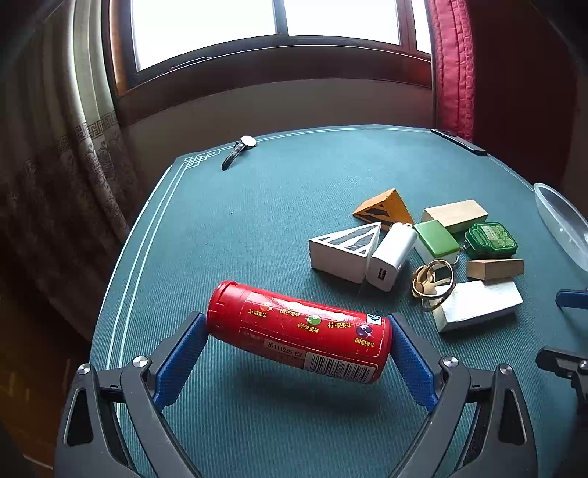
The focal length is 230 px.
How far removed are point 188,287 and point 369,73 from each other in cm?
74.6

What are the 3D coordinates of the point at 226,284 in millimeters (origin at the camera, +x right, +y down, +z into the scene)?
(-35, 18, 113)

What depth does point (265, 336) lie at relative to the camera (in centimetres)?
9.7

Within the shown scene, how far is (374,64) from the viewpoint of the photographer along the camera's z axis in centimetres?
49.9

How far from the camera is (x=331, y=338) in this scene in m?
0.092

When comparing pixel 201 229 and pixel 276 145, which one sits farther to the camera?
pixel 276 145

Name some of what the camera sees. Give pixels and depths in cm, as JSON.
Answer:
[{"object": "green tabletop", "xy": [239, 228], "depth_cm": 22.2}]

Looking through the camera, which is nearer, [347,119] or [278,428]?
[278,428]

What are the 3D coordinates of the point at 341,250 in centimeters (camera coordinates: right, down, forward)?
(3.1, 0.1, 14.7)

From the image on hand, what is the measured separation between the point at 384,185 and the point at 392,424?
0.251m

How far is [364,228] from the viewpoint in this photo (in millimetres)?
158

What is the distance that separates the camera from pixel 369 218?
0.203 metres

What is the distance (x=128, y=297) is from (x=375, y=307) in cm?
21.4

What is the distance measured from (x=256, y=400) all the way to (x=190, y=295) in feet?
0.325

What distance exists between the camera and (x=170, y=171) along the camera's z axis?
385 mm

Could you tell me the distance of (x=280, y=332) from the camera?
0.316ft

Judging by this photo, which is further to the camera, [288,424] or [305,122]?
[305,122]

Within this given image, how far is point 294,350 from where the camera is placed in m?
0.094
